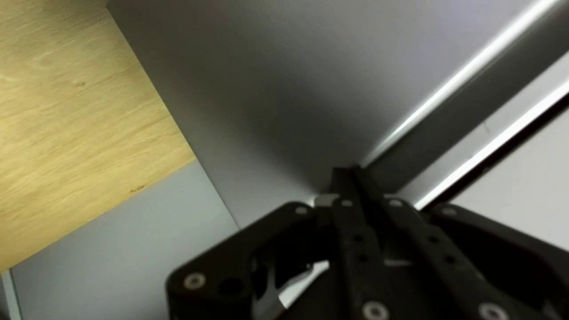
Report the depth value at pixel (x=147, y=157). That's 58.3 cm.
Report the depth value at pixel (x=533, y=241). That's 10.4 cm.
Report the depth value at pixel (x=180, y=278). That's 9.1 cm.
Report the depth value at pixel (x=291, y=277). That's 12.4 cm.
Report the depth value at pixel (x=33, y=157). That's 45.3 cm.
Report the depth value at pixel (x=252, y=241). That's 10.6 cm.
